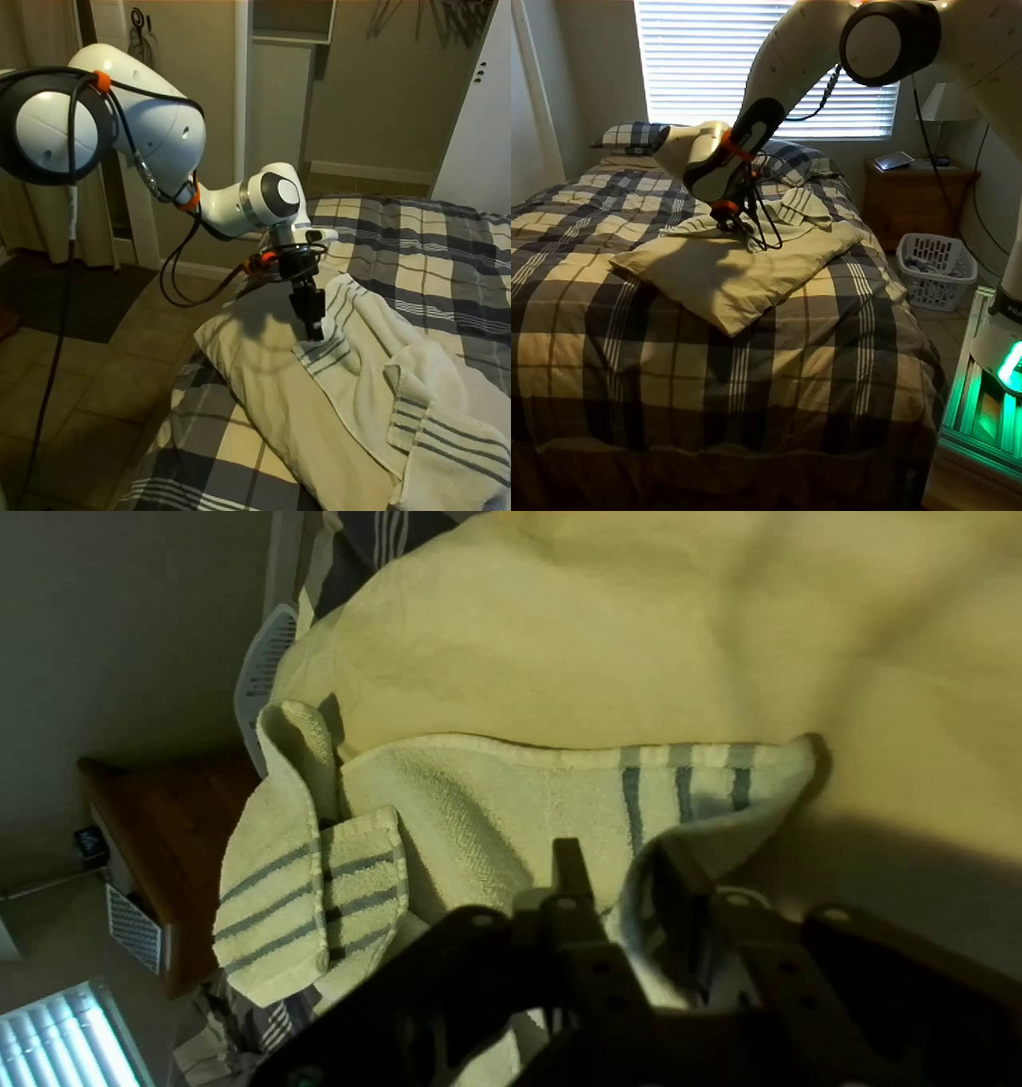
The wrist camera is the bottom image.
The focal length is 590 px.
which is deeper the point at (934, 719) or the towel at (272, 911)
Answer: The towel at (272, 911) is more distant.
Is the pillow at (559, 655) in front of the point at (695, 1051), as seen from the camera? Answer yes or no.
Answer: No.
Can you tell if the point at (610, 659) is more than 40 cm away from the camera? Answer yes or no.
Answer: No.
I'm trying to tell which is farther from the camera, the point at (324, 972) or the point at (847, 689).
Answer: The point at (324, 972) is deeper.
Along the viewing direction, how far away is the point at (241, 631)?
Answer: Approximately 185.2 cm.
